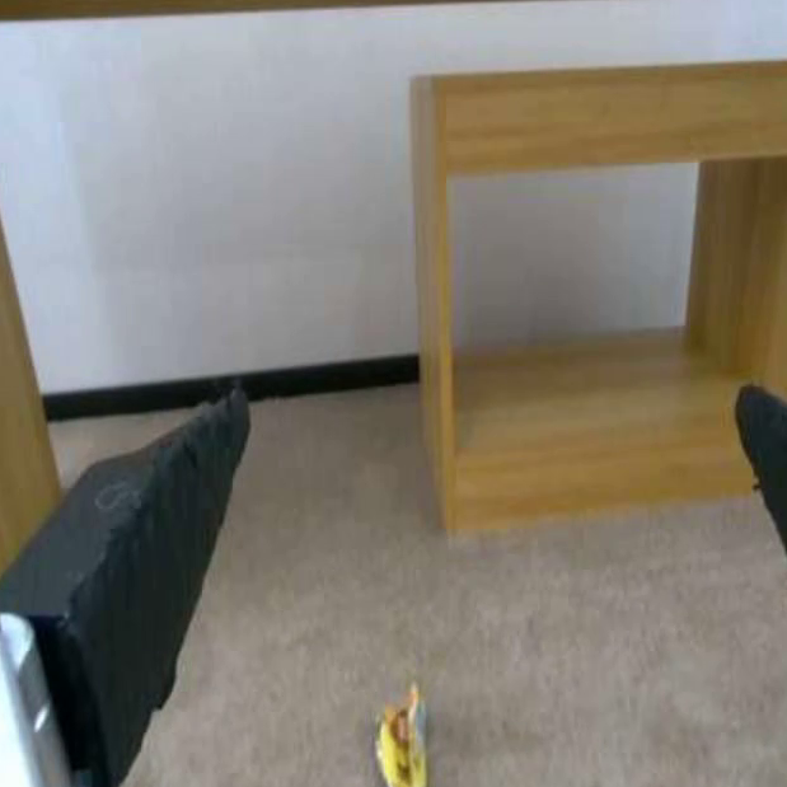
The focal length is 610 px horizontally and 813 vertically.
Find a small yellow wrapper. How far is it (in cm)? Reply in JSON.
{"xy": [402, 754], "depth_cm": 58.8}
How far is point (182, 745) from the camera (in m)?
0.629
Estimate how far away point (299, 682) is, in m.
0.691
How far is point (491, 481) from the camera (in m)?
0.892
